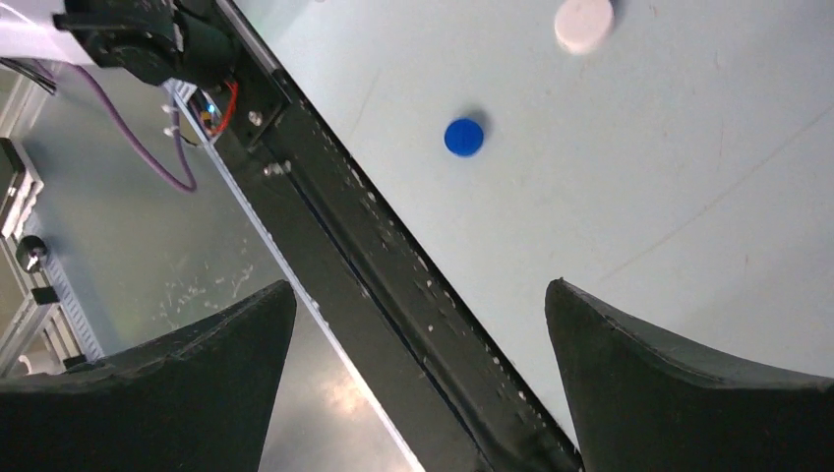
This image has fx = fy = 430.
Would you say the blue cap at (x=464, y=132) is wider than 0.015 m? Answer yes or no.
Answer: yes
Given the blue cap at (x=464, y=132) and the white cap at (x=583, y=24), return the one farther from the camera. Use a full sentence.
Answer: Between the blue cap at (x=464, y=132) and the white cap at (x=583, y=24), the greater distance from the camera belongs to the blue cap.
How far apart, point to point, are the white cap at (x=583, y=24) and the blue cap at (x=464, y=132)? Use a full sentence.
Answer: A string stretched from the white cap at (x=583, y=24) to the blue cap at (x=464, y=132) would measure 0.113 m.
